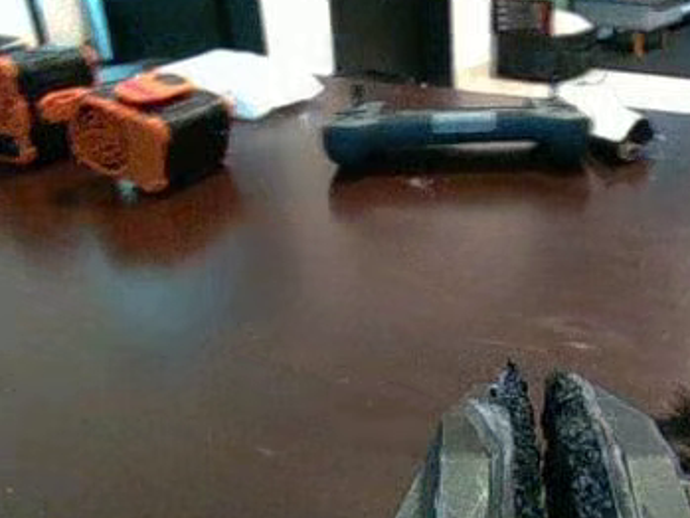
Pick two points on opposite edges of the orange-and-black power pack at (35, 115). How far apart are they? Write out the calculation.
True size ≈ 8.2 cm
Edge pixels: (30, 49), (39, 159)
Size in pixels = √((39 - 30)² + (159 - 49)²) = 110 px
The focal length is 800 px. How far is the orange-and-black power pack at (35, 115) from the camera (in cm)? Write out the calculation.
Distance from the camera = focal length × true size / size in pixels = 800 × 8.2 / 110 = 59.6 cm
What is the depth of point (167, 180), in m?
0.559
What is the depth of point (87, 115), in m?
0.557
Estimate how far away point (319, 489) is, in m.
0.285
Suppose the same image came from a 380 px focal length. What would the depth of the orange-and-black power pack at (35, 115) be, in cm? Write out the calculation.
Distance from the camera = focal length × true size / size in pixels = 380 × 8.2 / 110 = 28.3 cm
